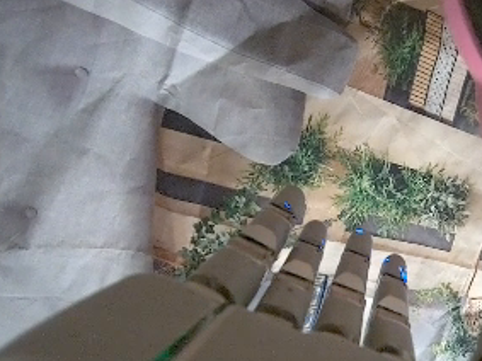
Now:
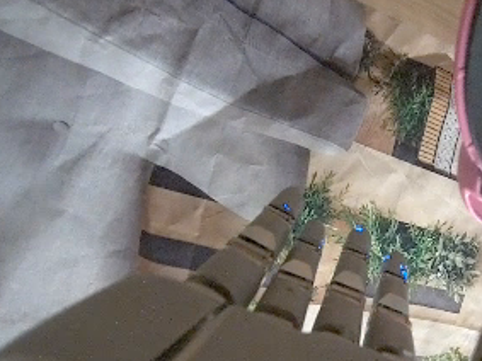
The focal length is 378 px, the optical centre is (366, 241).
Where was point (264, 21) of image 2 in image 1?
out of view
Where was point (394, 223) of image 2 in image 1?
[387, 165]
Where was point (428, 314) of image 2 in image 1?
[421, 251]
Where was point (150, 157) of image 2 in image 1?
[161, 101]
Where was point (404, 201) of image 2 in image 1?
[396, 144]
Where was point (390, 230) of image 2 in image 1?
[384, 171]
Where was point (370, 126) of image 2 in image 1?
[362, 71]
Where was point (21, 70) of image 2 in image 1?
[44, 20]
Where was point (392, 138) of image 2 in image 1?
[384, 82]
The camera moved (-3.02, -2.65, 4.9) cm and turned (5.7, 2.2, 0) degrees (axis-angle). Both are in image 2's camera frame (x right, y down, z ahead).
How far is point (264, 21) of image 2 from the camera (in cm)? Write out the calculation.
Match in image 1: out of view, so can't triangulate
Depth ~ 42.6 cm
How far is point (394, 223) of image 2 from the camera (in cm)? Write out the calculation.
Match in image 1: (387, 165)
Lens distortion: small, but non-square pixels can throw off triangulation
Depth ~ 53.6 cm
